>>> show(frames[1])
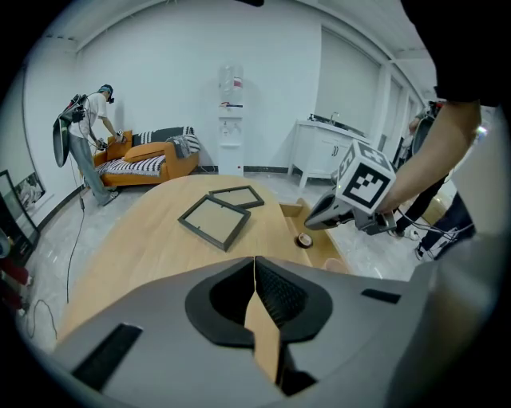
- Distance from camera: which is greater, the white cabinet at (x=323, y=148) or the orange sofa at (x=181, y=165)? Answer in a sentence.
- I think the white cabinet.
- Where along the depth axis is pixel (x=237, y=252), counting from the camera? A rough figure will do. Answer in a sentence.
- Its depth is about 23 centimetres.
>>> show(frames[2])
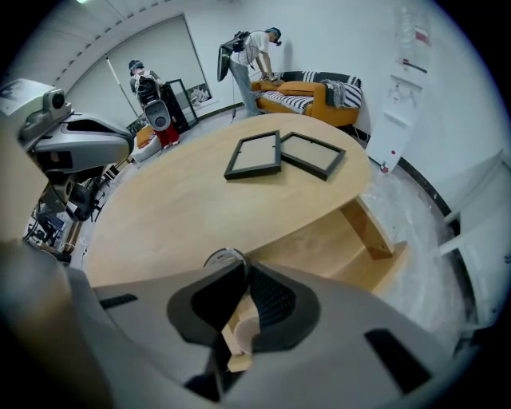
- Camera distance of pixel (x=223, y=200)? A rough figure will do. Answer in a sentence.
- The camera is 21 centimetres from pixel (x=223, y=200).
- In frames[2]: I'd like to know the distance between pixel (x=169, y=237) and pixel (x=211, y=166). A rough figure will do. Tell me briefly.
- About 19 centimetres, straight-line.
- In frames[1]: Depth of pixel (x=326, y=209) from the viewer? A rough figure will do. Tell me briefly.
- Estimated at 21 centimetres.
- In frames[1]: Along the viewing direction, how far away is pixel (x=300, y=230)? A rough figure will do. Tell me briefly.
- About 45 centimetres from the camera.
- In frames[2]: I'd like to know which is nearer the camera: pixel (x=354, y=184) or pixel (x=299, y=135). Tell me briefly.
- Going with pixel (x=354, y=184).
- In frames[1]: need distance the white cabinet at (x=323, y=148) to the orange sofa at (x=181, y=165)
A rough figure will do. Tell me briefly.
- approx 154 centimetres
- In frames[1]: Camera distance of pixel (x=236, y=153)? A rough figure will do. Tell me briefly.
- Around 129 centimetres.
